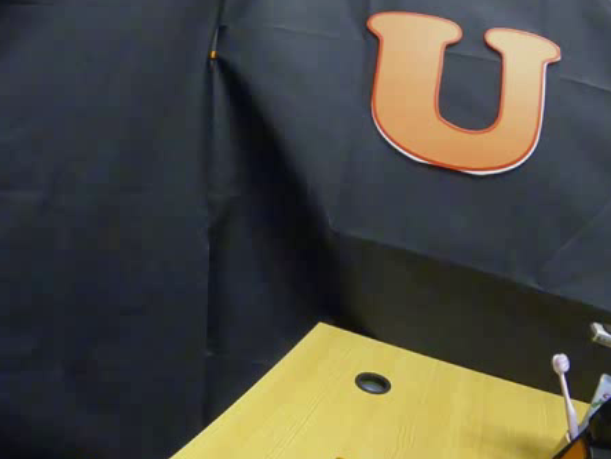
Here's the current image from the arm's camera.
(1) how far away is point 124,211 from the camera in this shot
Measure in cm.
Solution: ~64.9 centimeters
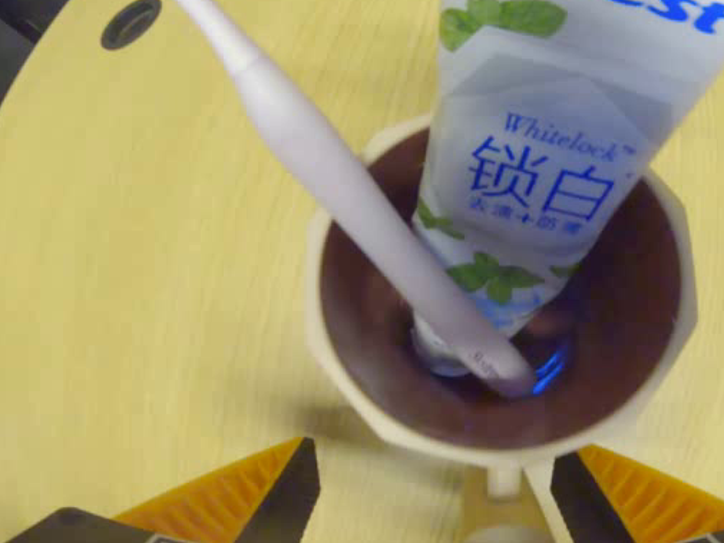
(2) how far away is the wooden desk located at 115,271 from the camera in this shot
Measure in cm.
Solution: ~28.3 centimeters
